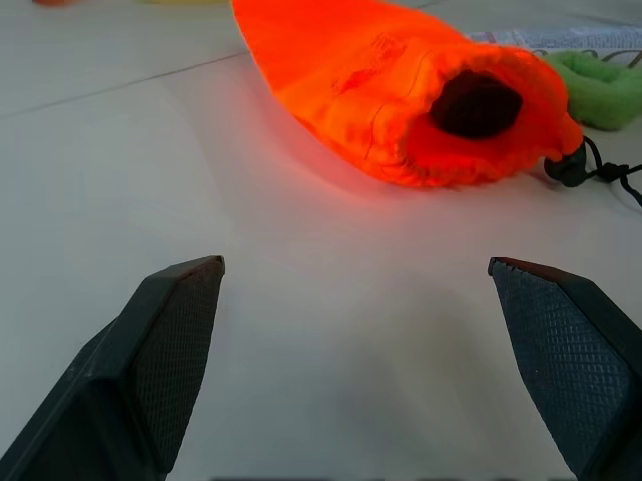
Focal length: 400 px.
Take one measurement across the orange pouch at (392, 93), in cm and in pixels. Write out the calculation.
True size ≈ 17.7 cm
Opposite edges: (242, 37), (561, 156)
Size in the image = √((561 - 242)² + (156 - 37)²) = 340 px
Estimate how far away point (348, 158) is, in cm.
17.6
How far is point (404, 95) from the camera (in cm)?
14.8
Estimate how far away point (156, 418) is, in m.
0.064
